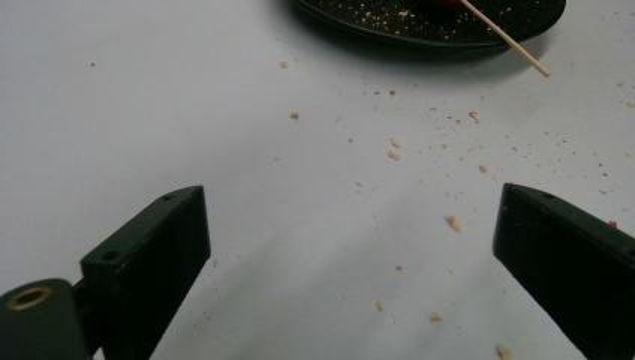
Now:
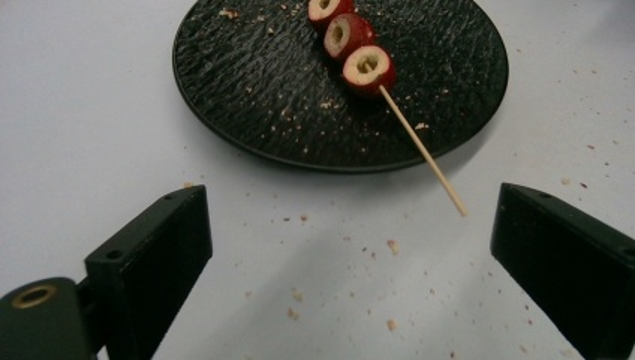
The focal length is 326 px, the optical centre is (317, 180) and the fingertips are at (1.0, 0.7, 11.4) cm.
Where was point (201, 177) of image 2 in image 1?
[294, 60]
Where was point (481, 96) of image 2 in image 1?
[543, 9]
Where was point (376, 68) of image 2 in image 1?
out of view
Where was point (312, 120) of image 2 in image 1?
[394, 21]
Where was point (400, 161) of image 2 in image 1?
[479, 42]
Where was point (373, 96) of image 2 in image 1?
[447, 6]
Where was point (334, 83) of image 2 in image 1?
[409, 1]
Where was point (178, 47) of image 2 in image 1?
out of view
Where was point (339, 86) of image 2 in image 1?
[412, 3]
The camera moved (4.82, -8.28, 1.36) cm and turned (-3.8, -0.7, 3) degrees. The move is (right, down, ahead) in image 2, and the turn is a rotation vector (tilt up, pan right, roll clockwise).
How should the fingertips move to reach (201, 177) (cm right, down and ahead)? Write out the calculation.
Same point in image 1: (294, 60)
Lens distortion: small
Corrected for the turn = (294, 60) rotated by (3.8, 0.7, -3) degrees = (290, 36)
Disparity in y = 36 - 177 = -141 px
Pixels from centre = 36 - 180 = -144 px
Depth = (focal length * move down - pixels from centre * move ahead) / disparity = (326 * (-8.28) - (-144) * 1.36) / (-141) = (-2699.28 - (-195.84)) / (-141) = -2503.44 / (-141) = 17.8 cm
Right of the camera = (x - centre x) * depth / focal length = (201 - 317) * 17.8 / 326 = -6.3 cm
Down from the camera = (y - centre y) * depth / focal length = (177 - 180) * 17.8 / 326 = -0.2 cm
From the fingertips = (right, down, depth) - fingertips = (-6.3, -0.2, 17.8) - (1.0, 0.7, 11.4) = (-7.3, -0.9, 6.4) cm
Between the fingers? no
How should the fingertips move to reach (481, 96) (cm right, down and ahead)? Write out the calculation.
Same point in image 1: (543, 9)
Lens distortion: small
Corrected for the turn = (543, 9) rotated by (3.8, 0.7, -3) degrees = (548, -34)
Disparity in y = -34 - 96 = -130 px
Pixels from centre = -34 - 180 = -214 px
Depth = (focal length * move down - pixels from centre * move ahead) / disparity = (326 * (-8.28) - (-214) * 1.36) / (-130) = (-2699.28 - (-291.04)) / (-130) = -2408.24 / (-130) = 18.5 cm
Right of the camera = (x - centre x) * depth / focal length = (481 - 317) * 18.5 / 326 = 9.3 cm
Down from the camera = (y - centre y) * depth / focal length = (96 - 180) * 18.5 / 326 = -4.8 cm
From the fingertips = (right, down, depth) - fingertips = (9.3, -4.8, 18.5) - (1.0, 0.7, 11.4) = (8.3, -5.5, 7.1) cm
Between the fingers? no
